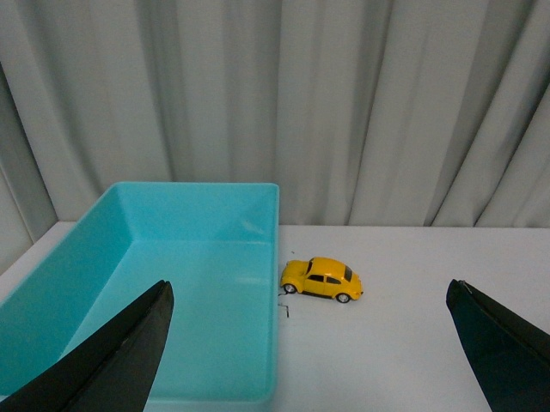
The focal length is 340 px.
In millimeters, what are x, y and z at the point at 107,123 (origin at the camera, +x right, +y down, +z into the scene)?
(-245, -129, 501)

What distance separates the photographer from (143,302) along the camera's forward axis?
3.40 inches

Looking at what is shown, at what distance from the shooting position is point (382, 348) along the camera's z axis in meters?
0.389

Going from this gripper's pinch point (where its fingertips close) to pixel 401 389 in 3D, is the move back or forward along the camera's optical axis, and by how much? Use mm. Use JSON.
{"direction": "forward", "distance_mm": 247}

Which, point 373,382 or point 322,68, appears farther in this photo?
point 322,68

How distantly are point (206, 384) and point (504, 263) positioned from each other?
18.31 inches

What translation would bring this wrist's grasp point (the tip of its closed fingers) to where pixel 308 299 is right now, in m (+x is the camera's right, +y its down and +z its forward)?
(0.036, 0.094, 0.349)

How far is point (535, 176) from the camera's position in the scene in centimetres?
52.7

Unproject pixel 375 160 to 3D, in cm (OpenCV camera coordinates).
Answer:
(15.0, -7.5, 51.4)

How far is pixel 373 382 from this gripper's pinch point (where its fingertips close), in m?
0.312

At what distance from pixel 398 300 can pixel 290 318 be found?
14.8 cm

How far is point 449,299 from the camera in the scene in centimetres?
10.3

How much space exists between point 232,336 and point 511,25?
20.12 inches

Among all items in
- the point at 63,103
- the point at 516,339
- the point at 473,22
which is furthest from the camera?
the point at 63,103

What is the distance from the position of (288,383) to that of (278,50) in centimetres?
39.8

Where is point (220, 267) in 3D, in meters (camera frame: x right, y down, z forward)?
(-0.078, 0.081, 0.494)

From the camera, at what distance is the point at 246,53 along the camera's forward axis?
0.446 m

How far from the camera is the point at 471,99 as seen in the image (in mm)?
477

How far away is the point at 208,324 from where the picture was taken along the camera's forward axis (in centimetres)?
40.7

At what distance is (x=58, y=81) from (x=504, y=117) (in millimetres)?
618

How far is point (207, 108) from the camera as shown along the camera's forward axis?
0.478 metres

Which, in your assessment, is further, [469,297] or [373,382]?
[373,382]

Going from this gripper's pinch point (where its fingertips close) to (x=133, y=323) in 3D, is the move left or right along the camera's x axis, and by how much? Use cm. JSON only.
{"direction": "left", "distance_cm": 4.1}

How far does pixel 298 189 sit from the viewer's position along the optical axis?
1.827 ft

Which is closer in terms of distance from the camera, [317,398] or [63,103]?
[317,398]

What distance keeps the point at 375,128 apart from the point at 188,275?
33.4cm

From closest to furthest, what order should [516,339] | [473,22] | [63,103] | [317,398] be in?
[516,339]
[317,398]
[473,22]
[63,103]
